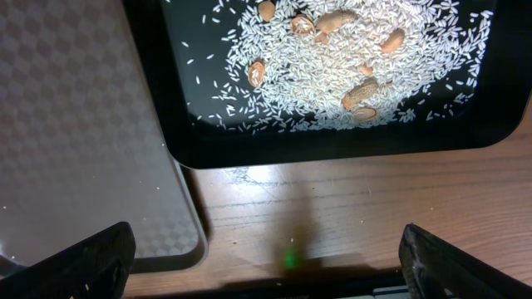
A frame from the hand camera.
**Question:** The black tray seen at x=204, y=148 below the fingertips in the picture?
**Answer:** No.

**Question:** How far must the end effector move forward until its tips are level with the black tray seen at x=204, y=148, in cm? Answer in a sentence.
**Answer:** The approach-axis offset between the TCP and the black tray seen at x=204, y=148 is 15.6 cm.

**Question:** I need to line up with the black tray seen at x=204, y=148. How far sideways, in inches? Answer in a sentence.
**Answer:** To line the gripper up with the black tray seen at x=204, y=148, it needs to move 2.2 in to the left.

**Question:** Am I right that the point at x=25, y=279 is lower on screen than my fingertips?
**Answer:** Yes.

